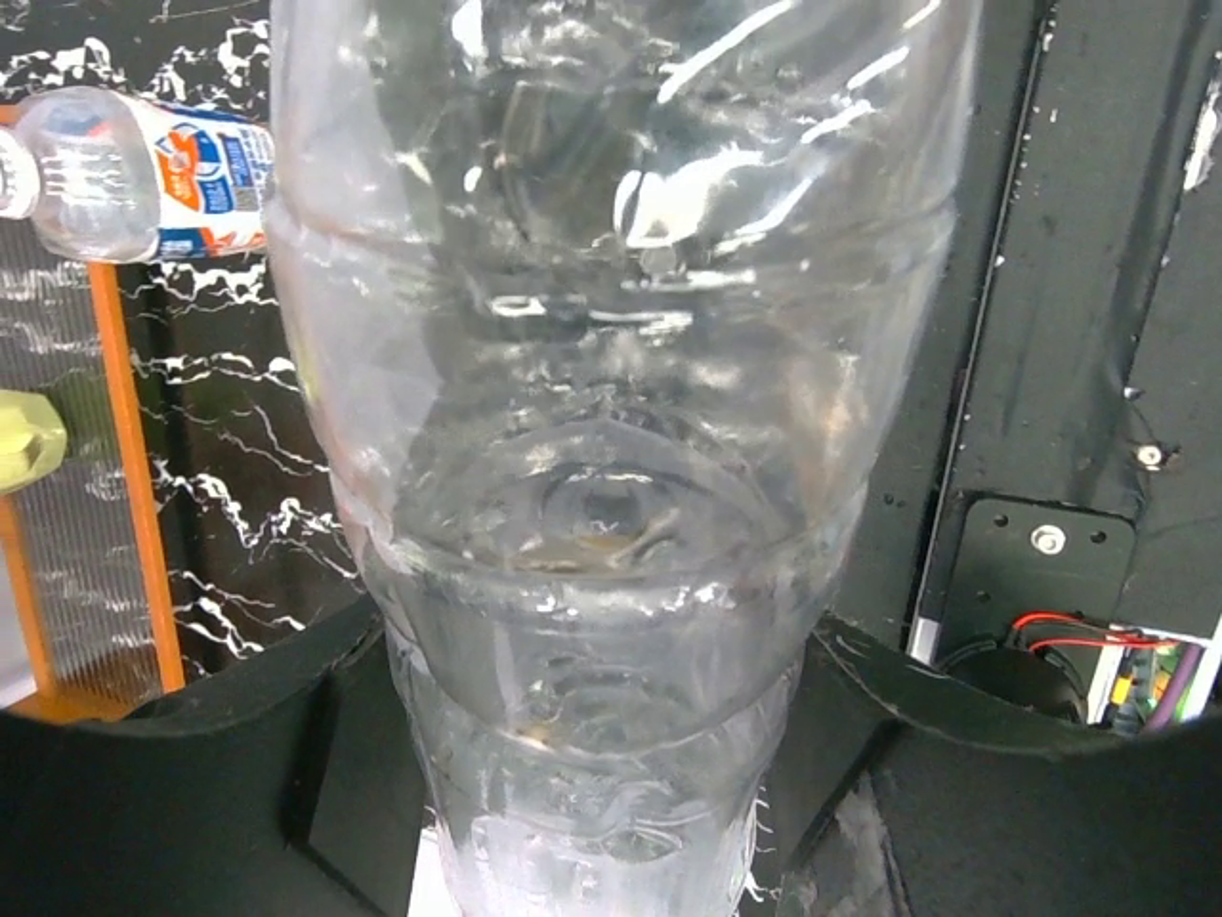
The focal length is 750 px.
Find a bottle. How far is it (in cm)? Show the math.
Position in the image: (121, 180)
Opposite edges: (125, 261), (141, 99)
Apparent size = sqrt((141 - 125)^2 + (261 - 99)^2) = 163 px
Physical size: about 6.5 cm
Depth = focal length * physical size / apparent size = 750 * 6.5 / 163 = 29.9 cm
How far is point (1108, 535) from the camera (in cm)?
33.1
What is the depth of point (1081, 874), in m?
0.05
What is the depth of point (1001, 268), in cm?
32.4
